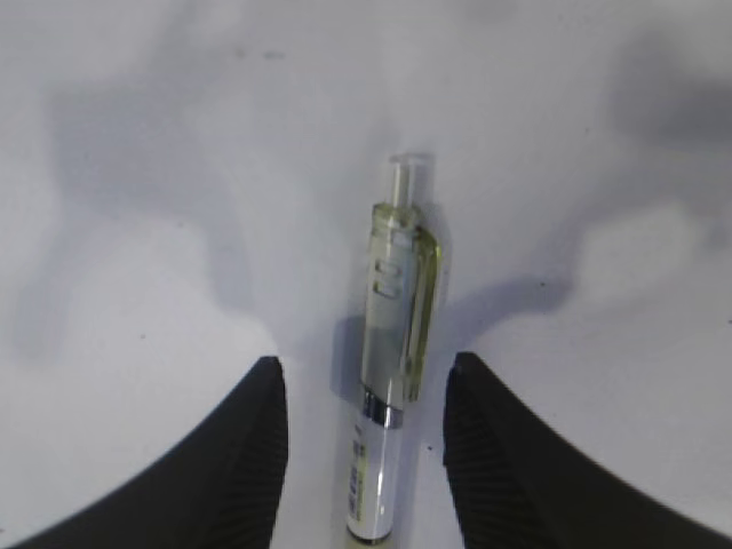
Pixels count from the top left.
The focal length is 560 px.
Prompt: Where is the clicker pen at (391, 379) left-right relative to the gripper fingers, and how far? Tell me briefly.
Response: Approximately 7 mm to the right.

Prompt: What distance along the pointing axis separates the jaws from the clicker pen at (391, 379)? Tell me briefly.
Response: 6 mm in the pointing direction.

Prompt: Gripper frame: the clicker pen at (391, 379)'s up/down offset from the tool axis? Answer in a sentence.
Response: Move 7 mm down.

